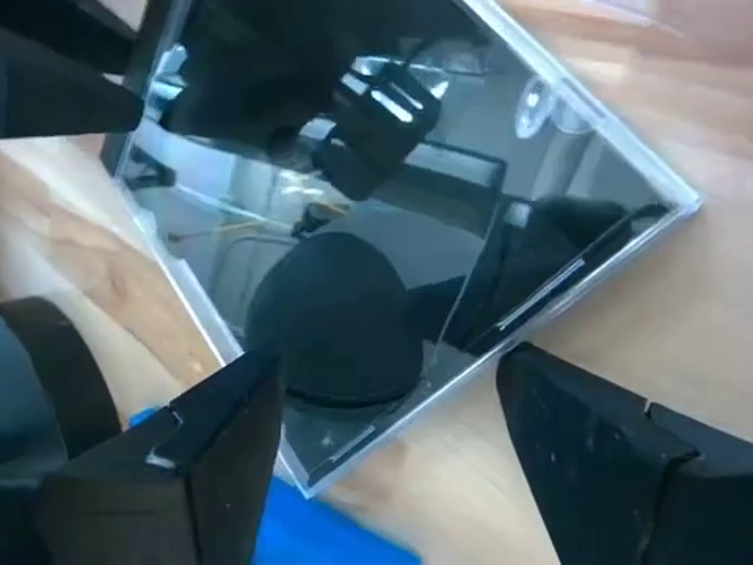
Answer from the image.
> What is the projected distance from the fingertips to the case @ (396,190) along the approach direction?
Around 2.8cm forward.
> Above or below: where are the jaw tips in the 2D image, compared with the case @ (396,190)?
In the 2D image, the jaw tips are below the case @ (396,190).
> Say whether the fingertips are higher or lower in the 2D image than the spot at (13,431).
The fingertips are higher in the 2D image.
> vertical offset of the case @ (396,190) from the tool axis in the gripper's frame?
Shift 3.3cm up.
